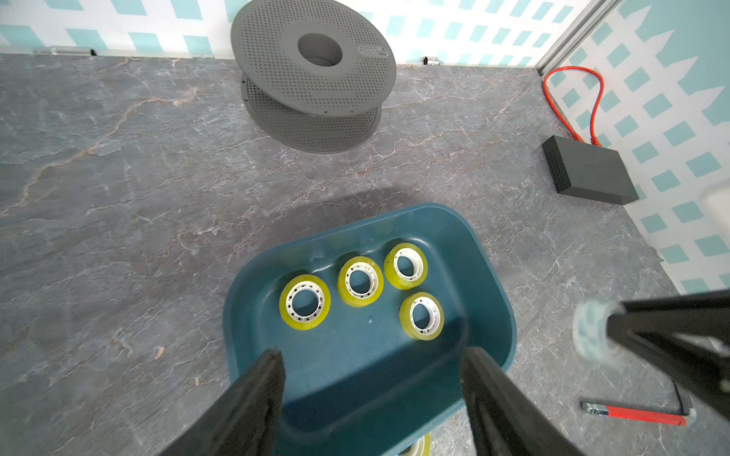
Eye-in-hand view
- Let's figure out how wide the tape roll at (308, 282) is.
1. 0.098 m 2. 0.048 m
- 2. 0.048 m
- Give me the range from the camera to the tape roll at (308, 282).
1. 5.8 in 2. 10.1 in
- 2. 10.1 in
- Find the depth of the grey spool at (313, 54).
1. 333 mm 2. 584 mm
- 1. 333 mm
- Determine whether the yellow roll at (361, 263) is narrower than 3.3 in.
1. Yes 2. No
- 1. Yes
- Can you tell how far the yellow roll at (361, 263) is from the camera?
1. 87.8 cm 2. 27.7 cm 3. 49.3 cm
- 2. 27.7 cm
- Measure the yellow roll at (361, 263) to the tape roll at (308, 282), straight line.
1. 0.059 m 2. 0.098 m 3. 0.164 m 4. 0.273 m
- 1. 0.059 m
